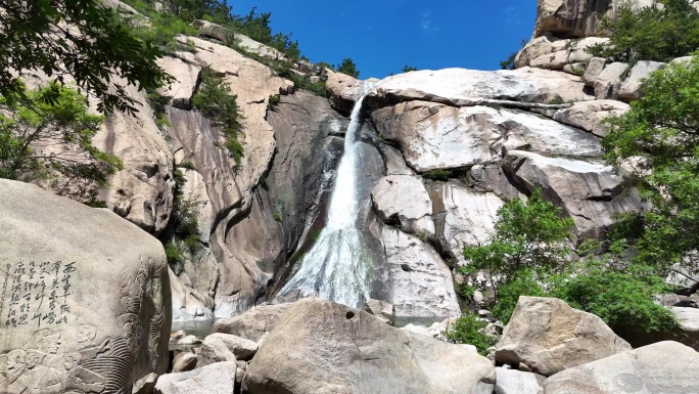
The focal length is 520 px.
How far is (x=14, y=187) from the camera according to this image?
5746 millimetres

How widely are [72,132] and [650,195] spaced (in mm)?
15717

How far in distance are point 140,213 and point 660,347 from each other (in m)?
14.5

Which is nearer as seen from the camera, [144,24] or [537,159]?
[537,159]

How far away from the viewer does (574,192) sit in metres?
20.5

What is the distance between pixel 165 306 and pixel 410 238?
1549cm

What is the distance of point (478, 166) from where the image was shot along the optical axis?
2380cm

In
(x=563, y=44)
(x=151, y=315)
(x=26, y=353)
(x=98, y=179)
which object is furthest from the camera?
(x=563, y=44)

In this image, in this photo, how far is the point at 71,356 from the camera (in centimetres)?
491

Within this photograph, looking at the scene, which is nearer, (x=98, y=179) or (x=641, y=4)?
(x=98, y=179)

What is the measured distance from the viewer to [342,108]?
31.2 m

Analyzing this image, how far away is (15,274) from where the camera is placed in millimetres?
5141

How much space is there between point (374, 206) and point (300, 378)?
1735cm

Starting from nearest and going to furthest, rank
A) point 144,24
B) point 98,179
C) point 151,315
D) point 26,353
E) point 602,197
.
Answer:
1. point 26,353
2. point 151,315
3. point 98,179
4. point 602,197
5. point 144,24

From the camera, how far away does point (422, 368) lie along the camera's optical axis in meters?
6.51

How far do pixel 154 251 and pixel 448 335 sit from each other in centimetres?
557

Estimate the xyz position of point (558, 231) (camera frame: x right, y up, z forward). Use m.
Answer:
(5.03, -0.84, 12.62)

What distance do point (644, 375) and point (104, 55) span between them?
21.5ft

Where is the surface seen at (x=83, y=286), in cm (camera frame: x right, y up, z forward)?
(-269, -90, 530)

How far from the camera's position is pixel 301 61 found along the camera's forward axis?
35469mm

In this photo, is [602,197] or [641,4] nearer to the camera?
[602,197]

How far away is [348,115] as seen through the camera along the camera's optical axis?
101ft

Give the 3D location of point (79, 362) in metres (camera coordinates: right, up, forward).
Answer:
(-2.53, -1.55, 4.91)
